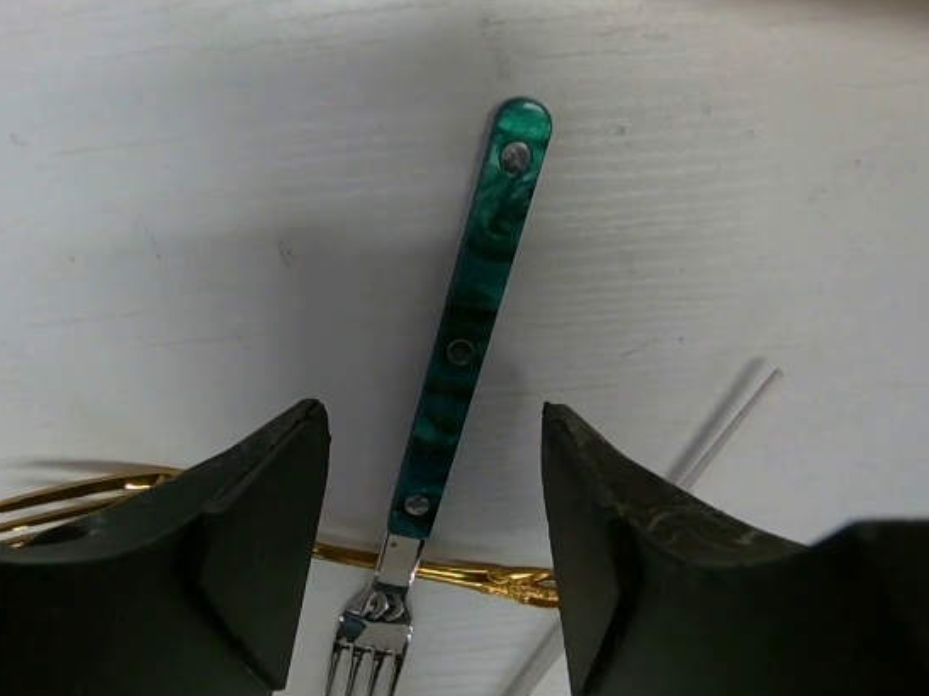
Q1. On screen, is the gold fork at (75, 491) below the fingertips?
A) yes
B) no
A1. A

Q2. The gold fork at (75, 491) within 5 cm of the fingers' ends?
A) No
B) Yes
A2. A

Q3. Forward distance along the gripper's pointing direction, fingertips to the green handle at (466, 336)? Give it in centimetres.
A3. 1.9 cm

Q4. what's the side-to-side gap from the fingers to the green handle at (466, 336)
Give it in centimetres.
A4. right 0.8 cm

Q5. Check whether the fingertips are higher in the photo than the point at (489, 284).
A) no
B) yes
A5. A

